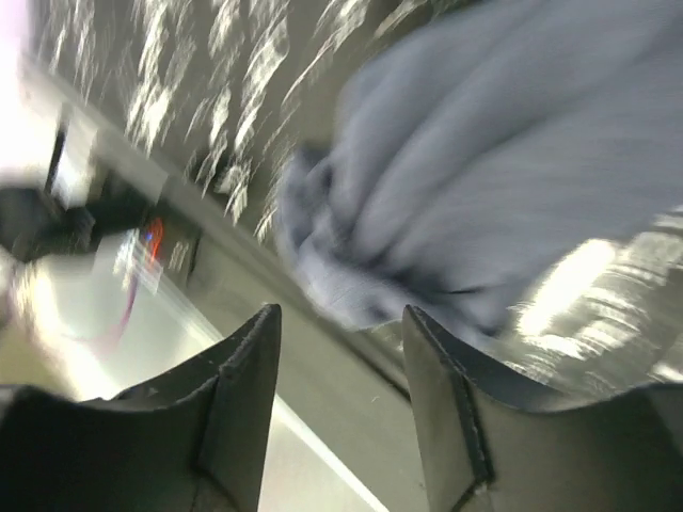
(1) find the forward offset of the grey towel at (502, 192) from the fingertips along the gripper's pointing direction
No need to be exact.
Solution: Close to 10cm.
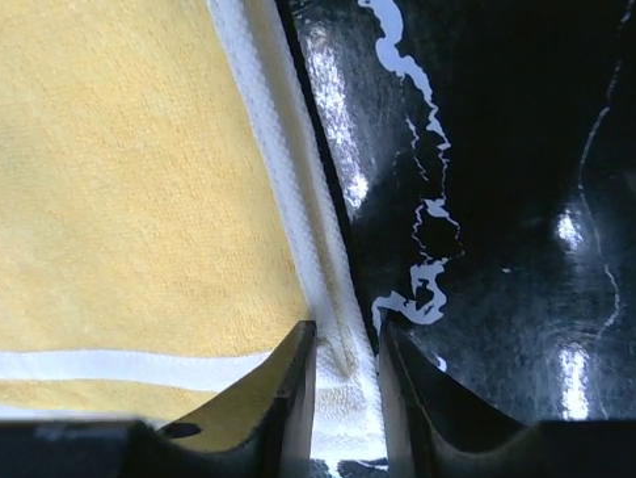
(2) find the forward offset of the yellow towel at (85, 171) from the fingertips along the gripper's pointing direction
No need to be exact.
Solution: Close to 3cm.
